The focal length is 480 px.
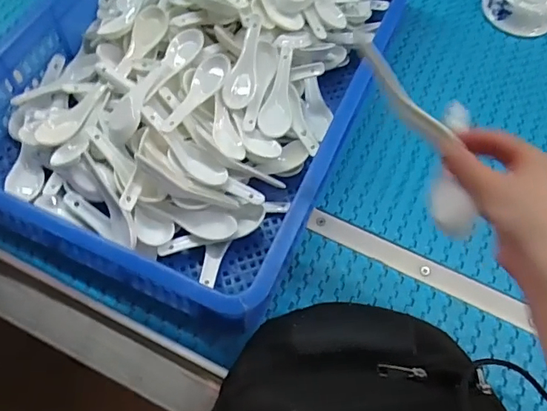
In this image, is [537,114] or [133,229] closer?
[133,229]

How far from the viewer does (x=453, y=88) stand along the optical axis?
0.684 meters

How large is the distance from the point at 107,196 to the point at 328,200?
0.261 metres

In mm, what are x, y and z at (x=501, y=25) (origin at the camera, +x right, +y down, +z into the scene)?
(347, -274, 728)

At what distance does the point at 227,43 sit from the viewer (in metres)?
0.609

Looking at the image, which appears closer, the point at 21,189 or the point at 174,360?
the point at 174,360

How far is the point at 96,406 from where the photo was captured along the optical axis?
46.79 inches

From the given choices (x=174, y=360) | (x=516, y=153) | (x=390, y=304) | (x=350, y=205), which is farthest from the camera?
(x=350, y=205)

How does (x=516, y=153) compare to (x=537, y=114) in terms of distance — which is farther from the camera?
(x=537, y=114)

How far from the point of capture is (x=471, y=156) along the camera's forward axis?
36.4 centimetres

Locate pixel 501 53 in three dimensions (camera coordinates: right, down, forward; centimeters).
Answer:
(34.0, -22.7, 71.3)

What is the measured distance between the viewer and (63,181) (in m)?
0.554

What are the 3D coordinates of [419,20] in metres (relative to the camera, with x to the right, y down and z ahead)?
(0.225, -0.284, 0.733)

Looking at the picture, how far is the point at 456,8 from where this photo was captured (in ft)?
2.441

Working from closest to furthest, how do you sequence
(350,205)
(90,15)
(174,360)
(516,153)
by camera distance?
(516,153) < (174,360) < (350,205) < (90,15)

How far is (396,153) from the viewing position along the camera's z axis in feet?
2.060

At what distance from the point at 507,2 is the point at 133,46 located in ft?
1.817

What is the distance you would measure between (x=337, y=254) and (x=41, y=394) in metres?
1.006

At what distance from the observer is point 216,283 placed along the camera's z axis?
530 millimetres

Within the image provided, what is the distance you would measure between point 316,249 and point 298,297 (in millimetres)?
62

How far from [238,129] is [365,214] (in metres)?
0.186

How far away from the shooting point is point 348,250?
1.858ft

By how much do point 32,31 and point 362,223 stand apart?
18.36 inches
